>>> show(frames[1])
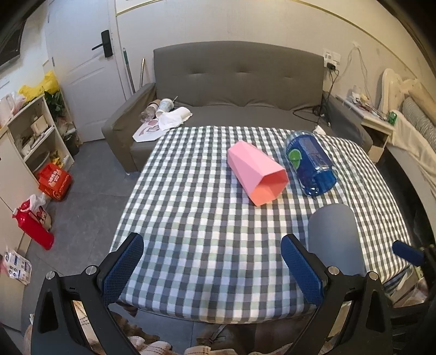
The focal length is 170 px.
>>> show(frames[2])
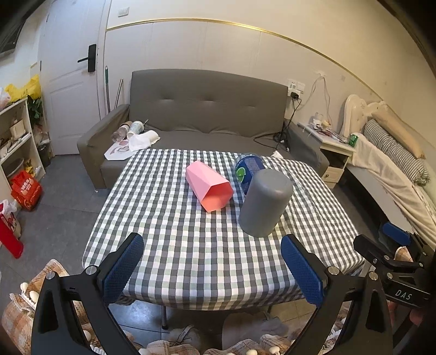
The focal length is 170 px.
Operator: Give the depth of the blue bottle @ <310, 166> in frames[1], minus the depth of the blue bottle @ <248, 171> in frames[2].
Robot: -4.5 in
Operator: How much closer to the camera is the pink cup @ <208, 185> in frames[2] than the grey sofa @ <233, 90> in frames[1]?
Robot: 25.9 in
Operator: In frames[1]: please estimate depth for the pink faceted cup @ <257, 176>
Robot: 8.2 in
